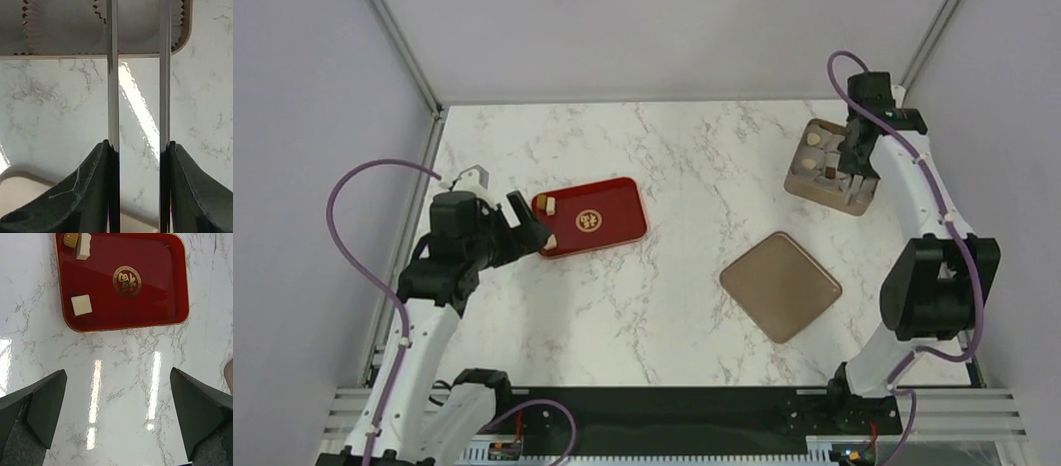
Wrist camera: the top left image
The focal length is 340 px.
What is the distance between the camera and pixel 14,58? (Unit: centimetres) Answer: 24.0 centimetres
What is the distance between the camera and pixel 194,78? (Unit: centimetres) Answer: 31.5 centimetres
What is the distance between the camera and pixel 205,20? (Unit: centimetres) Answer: 30.2 centimetres
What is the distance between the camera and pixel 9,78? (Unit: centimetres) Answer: 30.0 centimetres
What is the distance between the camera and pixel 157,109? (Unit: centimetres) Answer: 31.9 centimetres
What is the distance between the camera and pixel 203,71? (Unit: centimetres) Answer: 31.4 centimetres
